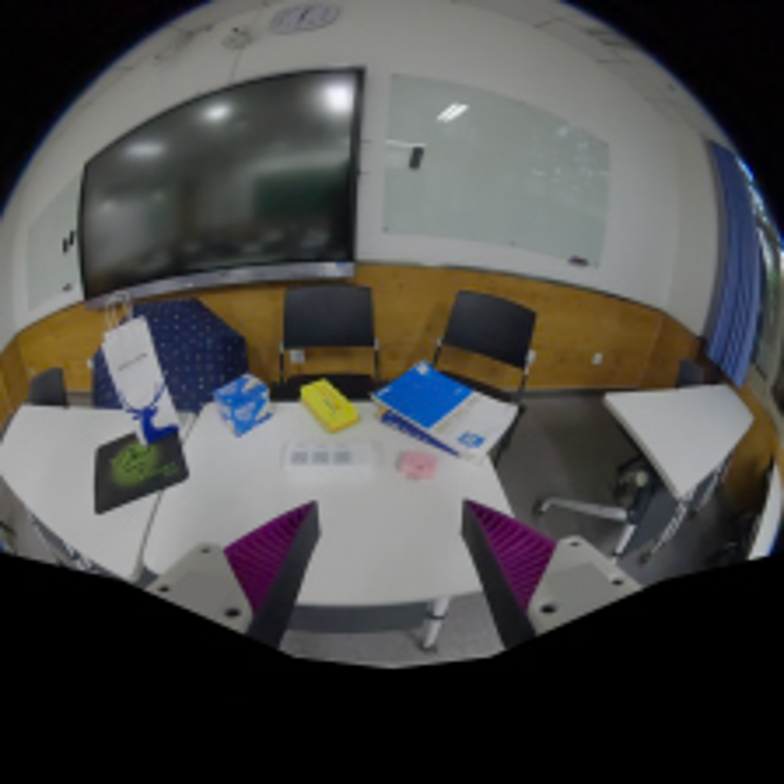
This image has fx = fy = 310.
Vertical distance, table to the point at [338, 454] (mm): 28
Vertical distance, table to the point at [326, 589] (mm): 0
